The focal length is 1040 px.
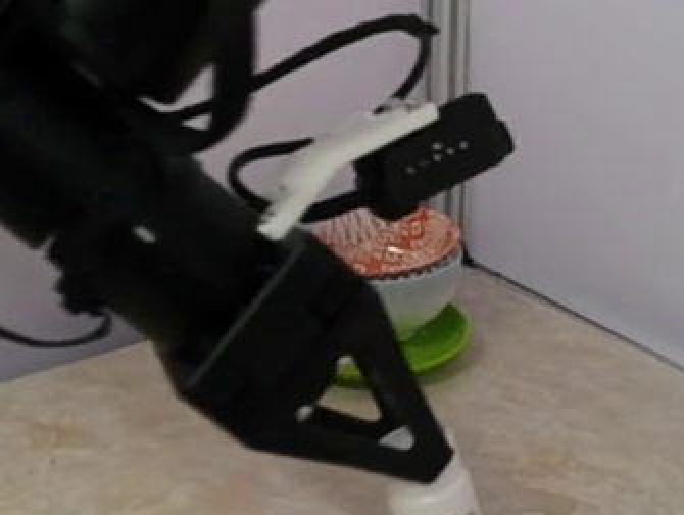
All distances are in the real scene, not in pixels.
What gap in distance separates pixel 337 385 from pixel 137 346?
0.622 feet

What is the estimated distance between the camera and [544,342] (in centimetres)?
77.2

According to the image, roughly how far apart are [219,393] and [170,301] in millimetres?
35

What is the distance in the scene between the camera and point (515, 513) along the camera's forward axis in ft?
1.875

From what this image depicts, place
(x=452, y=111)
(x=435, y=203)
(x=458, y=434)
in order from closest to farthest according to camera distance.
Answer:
(x=452, y=111)
(x=458, y=434)
(x=435, y=203)

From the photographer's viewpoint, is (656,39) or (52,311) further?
(52,311)

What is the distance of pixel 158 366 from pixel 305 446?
42.9 centimetres

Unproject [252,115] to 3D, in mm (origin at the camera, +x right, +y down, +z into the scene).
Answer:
(-73, -115, 843)

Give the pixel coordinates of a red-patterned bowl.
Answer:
(388,268)

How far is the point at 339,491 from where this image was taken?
1.951 feet

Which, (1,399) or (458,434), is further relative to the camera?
(1,399)

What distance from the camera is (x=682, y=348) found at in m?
0.773

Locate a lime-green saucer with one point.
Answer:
(413, 344)

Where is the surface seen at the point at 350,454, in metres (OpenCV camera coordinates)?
(0.003, 0.066, 0.346)

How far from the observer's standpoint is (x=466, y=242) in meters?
0.972

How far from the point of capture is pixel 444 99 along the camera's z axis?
92.5 centimetres

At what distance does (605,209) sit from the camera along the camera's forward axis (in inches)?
32.01

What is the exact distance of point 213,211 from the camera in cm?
33.2

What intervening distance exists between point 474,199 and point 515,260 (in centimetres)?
7.2
